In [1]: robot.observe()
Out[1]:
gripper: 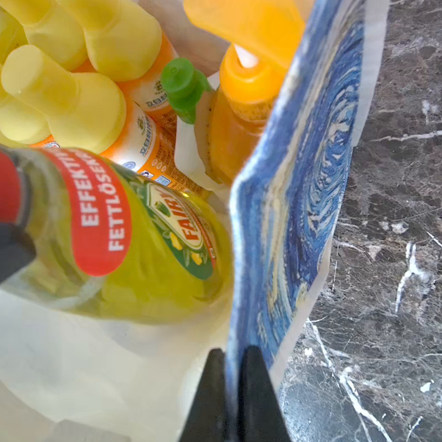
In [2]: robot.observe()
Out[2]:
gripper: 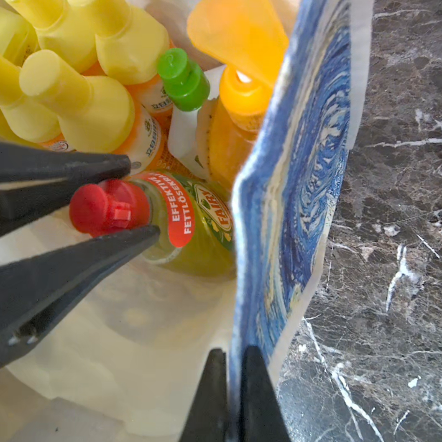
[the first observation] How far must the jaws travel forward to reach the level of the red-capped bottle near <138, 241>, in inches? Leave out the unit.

0.8

